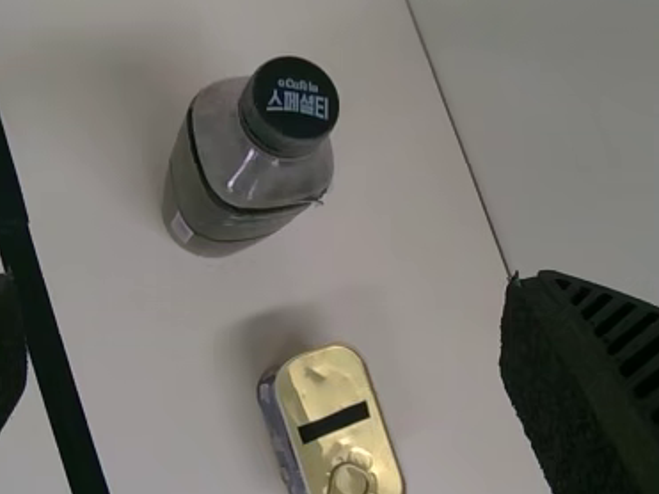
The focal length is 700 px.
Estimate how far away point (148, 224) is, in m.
0.422
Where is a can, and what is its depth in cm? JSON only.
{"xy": [334, 452], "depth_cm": 38.2}
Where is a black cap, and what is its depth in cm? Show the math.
Location: (290, 105)
Edge pixels: (256, 142), (321, 69)
Apparent size = sqrt((321 - 256)^2 + (142 - 69)^2) = 98 px
Actual size ≈ 4.2 cm
Depth = focal length * actual size / apparent size = 700 * 4.2 / 98 = 30.0 cm
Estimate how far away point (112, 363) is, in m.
0.395
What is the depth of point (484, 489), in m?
0.457
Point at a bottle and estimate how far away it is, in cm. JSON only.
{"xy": [251, 159], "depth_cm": 30.7}
